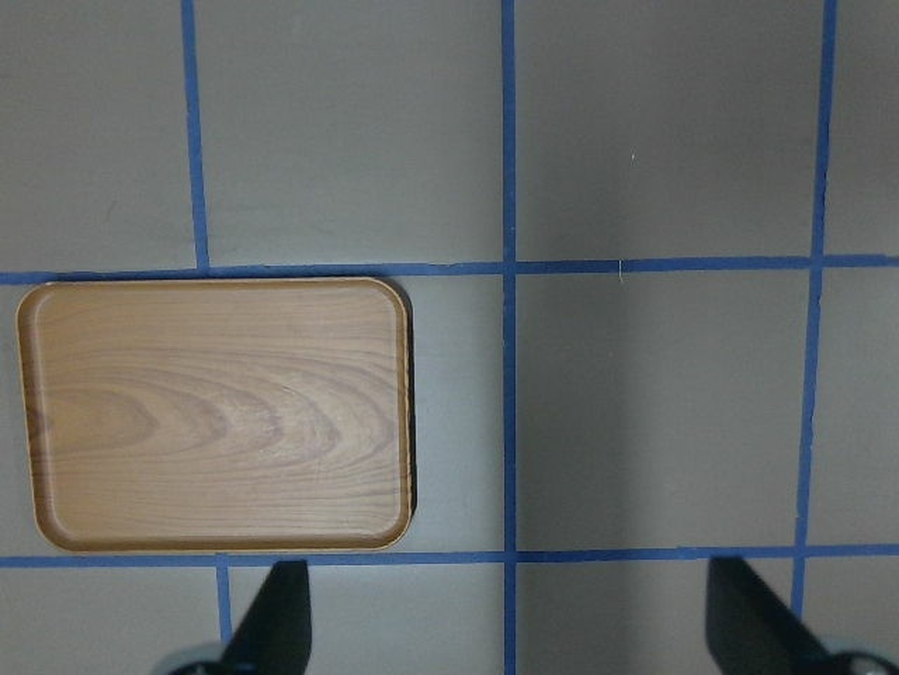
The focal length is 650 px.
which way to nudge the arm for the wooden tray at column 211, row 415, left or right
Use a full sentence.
Horizontally, the wooden tray is offset from the gripper to the left.
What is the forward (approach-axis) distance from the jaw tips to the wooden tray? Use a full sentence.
For the fingertips to be even with the wooden tray, the arm must advance 36.5 cm.
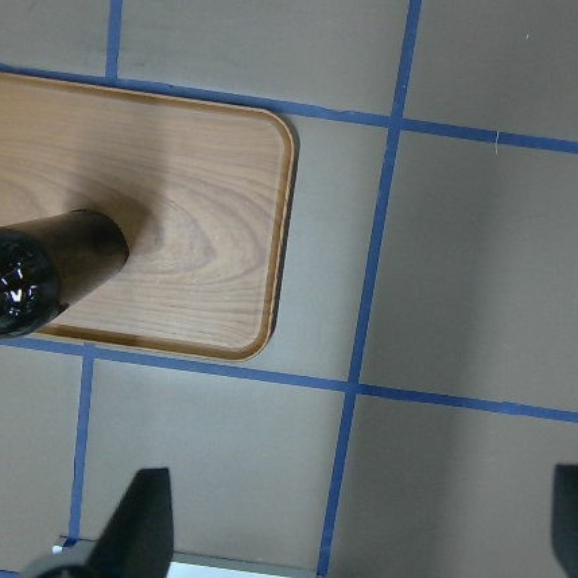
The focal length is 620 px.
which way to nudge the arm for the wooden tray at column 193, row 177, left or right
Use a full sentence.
Horizontally, the wooden tray is offset from the gripper to the left.
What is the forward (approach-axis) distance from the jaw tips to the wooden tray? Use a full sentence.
For the fingertips to be even with the wooden tray, the arm must advance 38.7 cm.
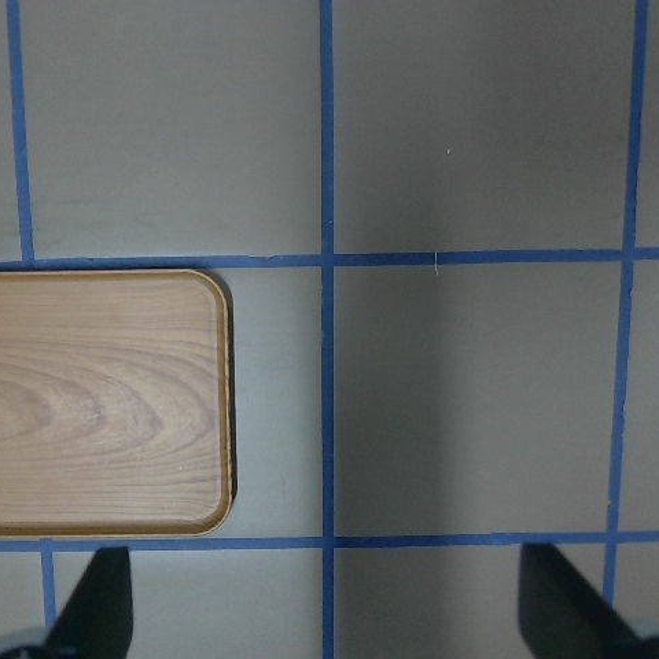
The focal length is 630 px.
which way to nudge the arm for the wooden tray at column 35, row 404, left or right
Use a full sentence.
Horizontally, the wooden tray is offset from the gripper to the left.
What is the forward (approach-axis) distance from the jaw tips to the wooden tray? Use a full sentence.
For the fingertips to be even with the wooden tray, the arm must advance 36.6 cm.
